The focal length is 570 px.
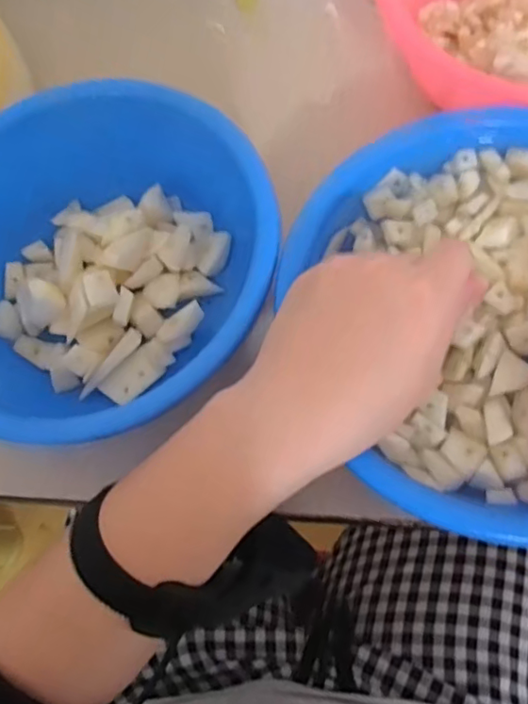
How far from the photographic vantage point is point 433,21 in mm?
417

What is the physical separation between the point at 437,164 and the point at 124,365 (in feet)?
0.737

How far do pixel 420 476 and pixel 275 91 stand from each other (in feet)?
1.027

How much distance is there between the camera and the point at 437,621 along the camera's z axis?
46.3 centimetres

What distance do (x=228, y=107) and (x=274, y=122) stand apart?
3.7 centimetres

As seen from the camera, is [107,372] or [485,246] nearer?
[485,246]

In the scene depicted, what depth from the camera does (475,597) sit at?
46.7 centimetres

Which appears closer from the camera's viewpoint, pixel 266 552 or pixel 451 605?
pixel 266 552

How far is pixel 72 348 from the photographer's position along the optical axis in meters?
0.356

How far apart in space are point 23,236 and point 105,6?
0.212 metres

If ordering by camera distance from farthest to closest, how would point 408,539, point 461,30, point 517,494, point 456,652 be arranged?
point 408,539 → point 456,652 → point 461,30 → point 517,494

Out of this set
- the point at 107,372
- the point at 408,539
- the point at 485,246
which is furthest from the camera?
the point at 408,539

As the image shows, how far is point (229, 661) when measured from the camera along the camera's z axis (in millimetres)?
449

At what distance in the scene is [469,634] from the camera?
0.453 metres

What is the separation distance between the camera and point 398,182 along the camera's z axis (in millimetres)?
329

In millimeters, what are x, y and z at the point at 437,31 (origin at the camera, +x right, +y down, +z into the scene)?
(126, -233, 410)

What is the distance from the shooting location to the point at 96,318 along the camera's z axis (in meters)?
0.359

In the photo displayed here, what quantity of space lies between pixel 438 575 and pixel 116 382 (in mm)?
312

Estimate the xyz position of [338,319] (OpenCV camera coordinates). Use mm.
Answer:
(31, -14, 241)

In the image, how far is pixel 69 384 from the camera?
370 millimetres

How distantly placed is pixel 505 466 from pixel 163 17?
42.2 cm

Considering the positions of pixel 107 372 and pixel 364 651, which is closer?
pixel 107 372

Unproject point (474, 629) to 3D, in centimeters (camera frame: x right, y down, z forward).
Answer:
(16.3, 21.3, 45.4)
